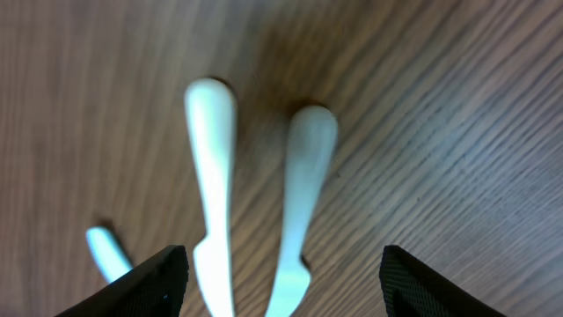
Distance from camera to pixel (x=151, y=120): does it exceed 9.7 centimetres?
yes
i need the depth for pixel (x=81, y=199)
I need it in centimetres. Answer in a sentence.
The estimated depth of pixel (x=81, y=199) from the camera is 17.6 centimetres.
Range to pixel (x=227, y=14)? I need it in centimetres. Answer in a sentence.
The distance from the camera to pixel (x=227, y=14) is 12.2 centimetres.
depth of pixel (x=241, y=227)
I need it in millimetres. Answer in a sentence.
In this image, the depth of pixel (x=241, y=227) is roughly 173 millimetres.
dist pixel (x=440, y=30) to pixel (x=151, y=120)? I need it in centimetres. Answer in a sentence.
In the real scene, pixel (x=440, y=30) and pixel (x=151, y=120) are separated by 14.0 centimetres, point to point.
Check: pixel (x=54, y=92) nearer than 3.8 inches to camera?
no
